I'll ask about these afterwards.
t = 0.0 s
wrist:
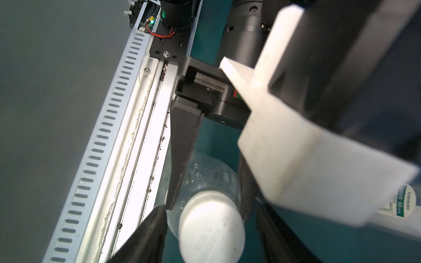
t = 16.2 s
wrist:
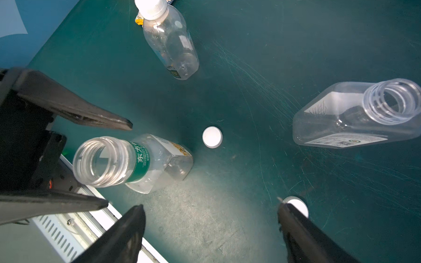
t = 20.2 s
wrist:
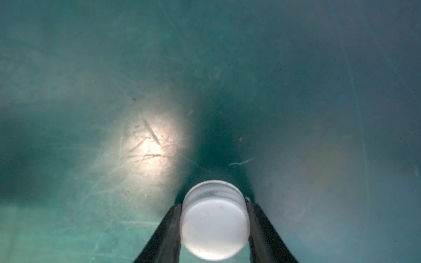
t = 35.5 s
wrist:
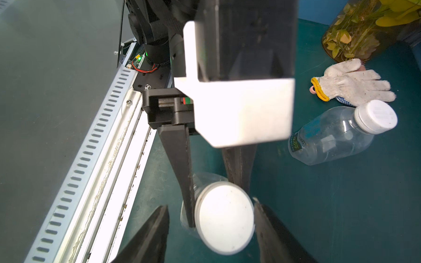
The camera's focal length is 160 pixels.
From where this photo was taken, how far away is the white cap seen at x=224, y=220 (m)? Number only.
0.11
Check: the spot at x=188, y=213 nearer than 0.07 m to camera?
No.
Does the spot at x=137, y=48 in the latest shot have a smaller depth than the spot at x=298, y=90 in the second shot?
No.
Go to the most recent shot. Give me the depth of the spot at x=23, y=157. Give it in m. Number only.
0.29
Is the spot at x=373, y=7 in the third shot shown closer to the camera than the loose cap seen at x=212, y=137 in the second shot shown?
Yes.
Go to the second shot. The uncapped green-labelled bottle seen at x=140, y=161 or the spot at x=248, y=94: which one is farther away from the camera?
spot at x=248, y=94
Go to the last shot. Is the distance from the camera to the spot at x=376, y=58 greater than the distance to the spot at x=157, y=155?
Yes.
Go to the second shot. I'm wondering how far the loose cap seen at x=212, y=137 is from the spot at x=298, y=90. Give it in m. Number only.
0.20
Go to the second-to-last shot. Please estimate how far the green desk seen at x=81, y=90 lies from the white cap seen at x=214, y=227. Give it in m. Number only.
0.09
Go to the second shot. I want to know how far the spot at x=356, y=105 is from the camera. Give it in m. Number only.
0.18
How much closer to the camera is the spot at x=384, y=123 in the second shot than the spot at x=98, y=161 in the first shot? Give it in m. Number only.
0.10
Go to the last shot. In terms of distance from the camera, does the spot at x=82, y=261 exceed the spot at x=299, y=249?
Yes.
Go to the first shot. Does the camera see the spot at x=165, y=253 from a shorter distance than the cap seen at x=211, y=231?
No.
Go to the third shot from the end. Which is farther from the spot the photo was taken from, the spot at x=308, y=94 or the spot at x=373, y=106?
spot at x=308, y=94
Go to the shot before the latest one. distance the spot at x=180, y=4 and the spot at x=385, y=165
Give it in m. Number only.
0.14
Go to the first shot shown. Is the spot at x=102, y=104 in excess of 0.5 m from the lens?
No.
